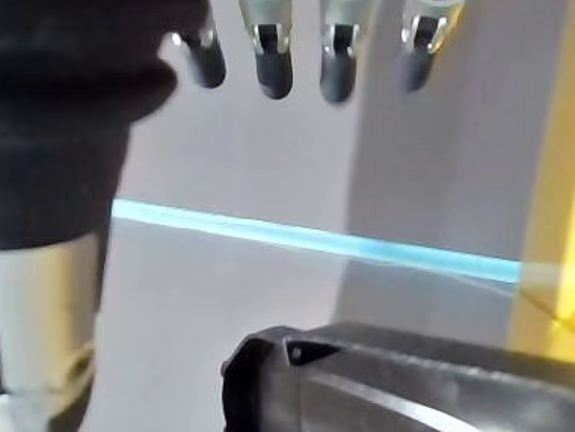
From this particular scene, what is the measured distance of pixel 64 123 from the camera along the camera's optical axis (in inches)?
2.47

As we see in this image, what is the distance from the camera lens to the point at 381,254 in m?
0.68

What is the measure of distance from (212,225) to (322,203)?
172mm

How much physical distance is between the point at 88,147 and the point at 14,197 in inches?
0.47

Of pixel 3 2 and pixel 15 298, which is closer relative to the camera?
pixel 3 2

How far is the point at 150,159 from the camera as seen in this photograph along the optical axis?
0.74 metres

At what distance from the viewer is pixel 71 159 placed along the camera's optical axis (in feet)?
0.22

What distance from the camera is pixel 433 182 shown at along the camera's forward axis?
0.66m

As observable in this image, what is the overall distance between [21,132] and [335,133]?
638mm

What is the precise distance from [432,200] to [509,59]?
20.2 centimetres

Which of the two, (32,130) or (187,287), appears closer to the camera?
(32,130)

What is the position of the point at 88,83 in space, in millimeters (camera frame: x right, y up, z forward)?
(-26, 17, 62)

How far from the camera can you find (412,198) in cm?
66.8

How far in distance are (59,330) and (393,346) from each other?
0.13 metres

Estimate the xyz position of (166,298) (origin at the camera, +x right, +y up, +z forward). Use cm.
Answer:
(-19.1, -13.0, 74.8)

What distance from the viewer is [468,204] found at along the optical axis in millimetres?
652

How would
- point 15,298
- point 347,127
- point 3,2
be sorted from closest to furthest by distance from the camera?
point 3,2 < point 15,298 < point 347,127

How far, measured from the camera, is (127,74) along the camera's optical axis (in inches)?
2.52

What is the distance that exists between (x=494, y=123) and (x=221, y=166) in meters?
0.39

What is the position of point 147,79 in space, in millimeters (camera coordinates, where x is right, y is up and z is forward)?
(-20, 19, 67)

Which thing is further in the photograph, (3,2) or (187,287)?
(187,287)

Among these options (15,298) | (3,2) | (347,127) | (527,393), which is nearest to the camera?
(3,2)

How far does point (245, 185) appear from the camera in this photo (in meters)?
0.72
